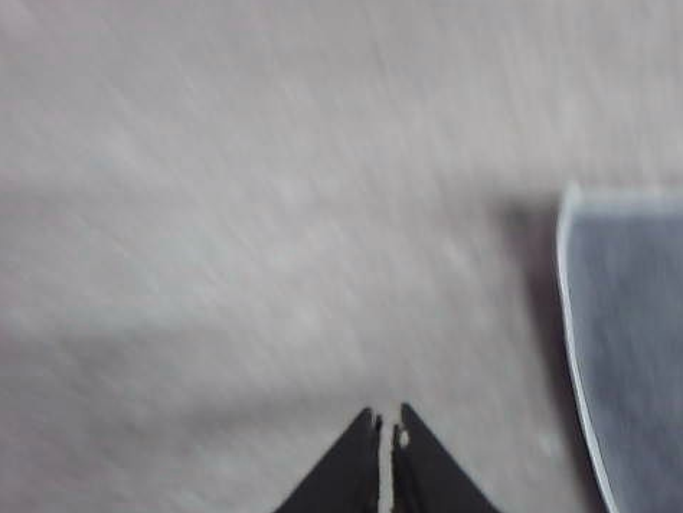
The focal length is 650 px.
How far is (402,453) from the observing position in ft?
0.346

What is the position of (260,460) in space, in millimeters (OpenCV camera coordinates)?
(-29, 72, 233)

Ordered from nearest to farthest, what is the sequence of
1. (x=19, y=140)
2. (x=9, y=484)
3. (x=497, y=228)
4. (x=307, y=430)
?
(x=9, y=484), (x=307, y=430), (x=19, y=140), (x=497, y=228)

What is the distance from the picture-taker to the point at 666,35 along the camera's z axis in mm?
395

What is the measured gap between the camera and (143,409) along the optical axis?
232 millimetres

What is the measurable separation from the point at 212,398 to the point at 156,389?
0.064ft

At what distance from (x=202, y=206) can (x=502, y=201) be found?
0.454 feet

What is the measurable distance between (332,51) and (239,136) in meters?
0.071

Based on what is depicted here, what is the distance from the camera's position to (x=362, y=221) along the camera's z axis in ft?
0.941

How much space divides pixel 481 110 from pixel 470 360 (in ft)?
0.443

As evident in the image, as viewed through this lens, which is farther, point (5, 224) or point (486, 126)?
point (486, 126)

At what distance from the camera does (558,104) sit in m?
0.346

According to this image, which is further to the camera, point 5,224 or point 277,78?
point 277,78

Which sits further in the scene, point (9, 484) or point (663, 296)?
point (663, 296)

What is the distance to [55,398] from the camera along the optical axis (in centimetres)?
22.8

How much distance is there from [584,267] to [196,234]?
0.579 feet

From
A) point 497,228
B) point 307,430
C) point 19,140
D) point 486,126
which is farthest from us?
point 486,126

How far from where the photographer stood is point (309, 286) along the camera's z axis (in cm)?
26.7

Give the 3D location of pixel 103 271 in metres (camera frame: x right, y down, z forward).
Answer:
(-0.088, 0.006, 0.251)

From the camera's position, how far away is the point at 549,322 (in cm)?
28.6

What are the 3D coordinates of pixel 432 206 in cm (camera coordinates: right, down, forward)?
(4.2, -2.3, 29.9)

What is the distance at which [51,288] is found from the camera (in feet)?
0.800

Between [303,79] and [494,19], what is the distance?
0.125m
